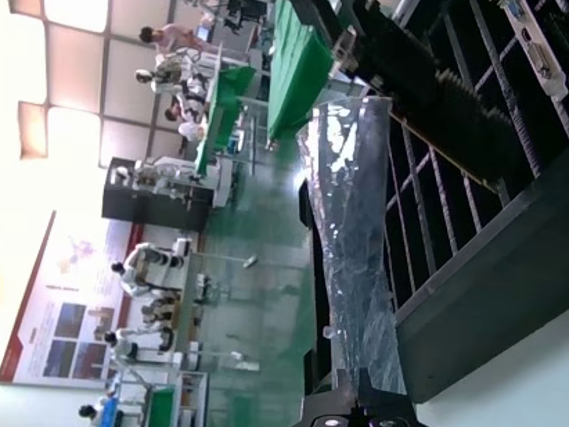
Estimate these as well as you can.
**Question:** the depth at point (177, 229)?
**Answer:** 857.4cm

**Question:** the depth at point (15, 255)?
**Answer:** 804.7cm

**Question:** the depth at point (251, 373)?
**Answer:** 498.4cm

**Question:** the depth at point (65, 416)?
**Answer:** 713.7cm

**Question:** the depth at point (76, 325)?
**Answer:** 780.8cm

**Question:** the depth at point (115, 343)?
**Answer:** 713.6cm

